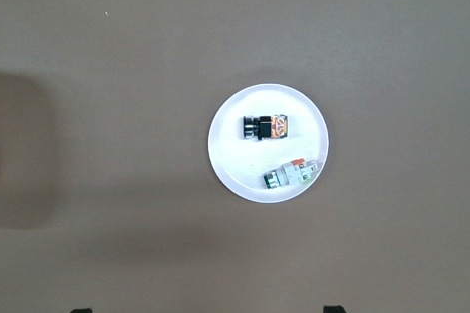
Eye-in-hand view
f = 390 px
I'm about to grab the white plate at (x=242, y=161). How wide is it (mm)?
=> 184 mm
